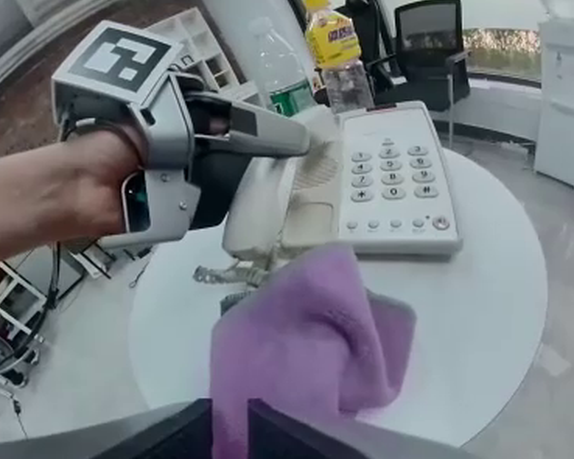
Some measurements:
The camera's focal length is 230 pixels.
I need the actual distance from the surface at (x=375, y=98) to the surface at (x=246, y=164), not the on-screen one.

They're about 165.5cm apart.

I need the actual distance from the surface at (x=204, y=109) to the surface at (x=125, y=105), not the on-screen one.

They're about 5.6cm apart.

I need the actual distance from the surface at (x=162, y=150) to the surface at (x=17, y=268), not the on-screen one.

They're about 327.8cm apart.

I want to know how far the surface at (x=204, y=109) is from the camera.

About 15.8cm.

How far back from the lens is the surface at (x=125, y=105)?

Close to 11.7cm.

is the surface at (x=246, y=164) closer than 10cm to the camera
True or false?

False.

